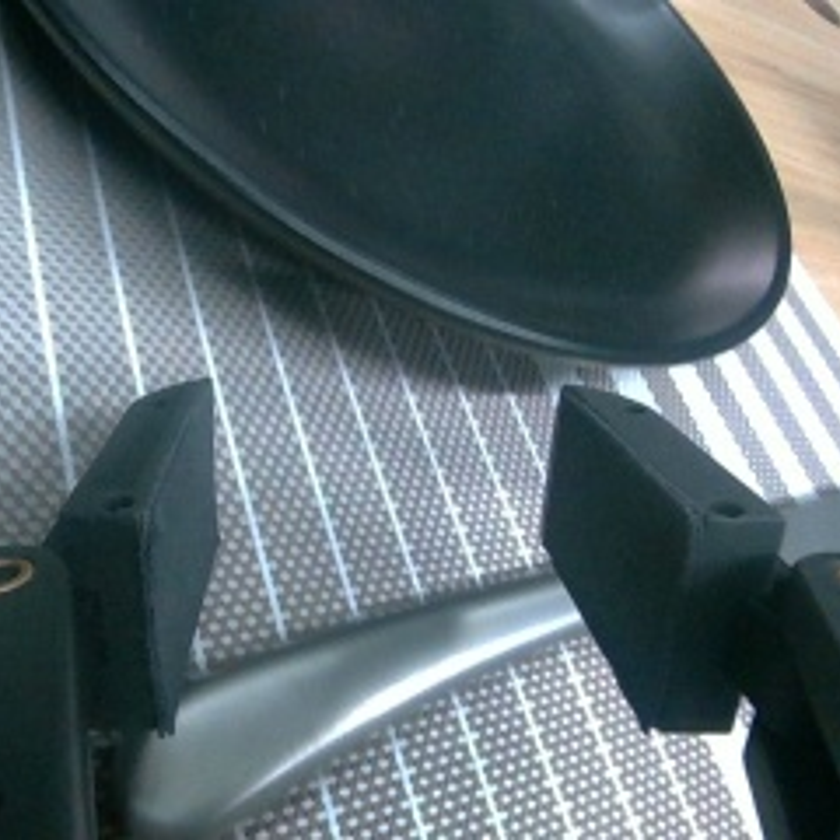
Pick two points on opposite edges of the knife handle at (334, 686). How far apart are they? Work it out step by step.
Actual size ≈ 1.6 cm
Edges: (306, 637), (363, 737)
Apparent size = √((363 - 306)² + (737 - 637)²) = 115 px
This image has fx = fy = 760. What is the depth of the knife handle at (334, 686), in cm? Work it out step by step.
Depth = focal length × actual size / apparent size = 760 × 1.6 / 115 = 10.6 cm
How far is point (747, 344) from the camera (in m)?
0.213
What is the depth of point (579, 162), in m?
0.196
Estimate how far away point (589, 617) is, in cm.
9.2
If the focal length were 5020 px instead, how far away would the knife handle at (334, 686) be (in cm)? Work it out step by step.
Depth = focal length × actual size / apparent size = 5020 × 1.6 / 115 = 69.8 cm
